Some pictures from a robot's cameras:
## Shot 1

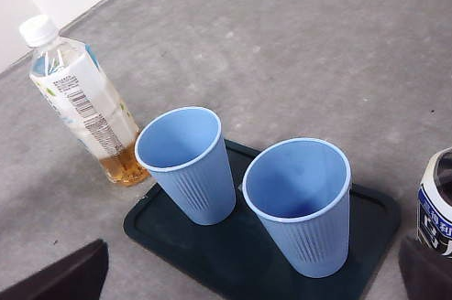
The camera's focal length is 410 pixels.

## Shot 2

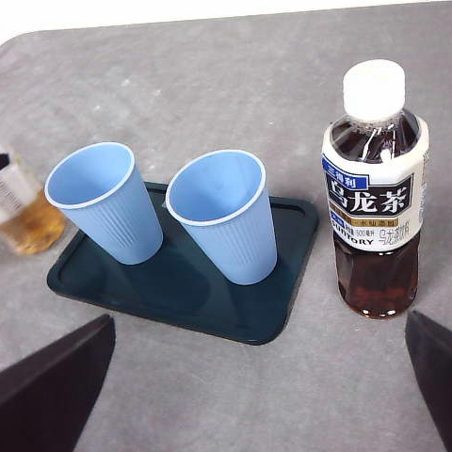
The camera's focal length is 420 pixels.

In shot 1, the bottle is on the left.
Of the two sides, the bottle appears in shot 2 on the right.
